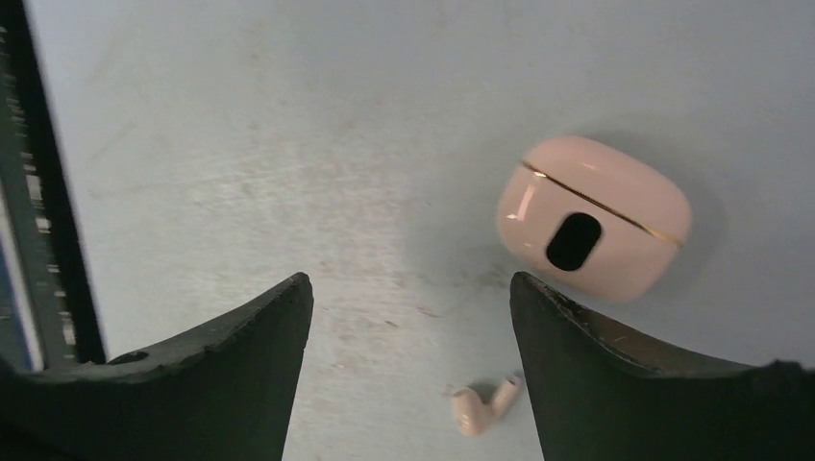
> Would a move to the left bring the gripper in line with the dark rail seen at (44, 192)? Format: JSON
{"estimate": true}
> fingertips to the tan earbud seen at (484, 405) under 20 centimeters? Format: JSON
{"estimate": true}
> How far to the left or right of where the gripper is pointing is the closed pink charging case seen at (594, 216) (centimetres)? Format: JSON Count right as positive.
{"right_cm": 5.5}
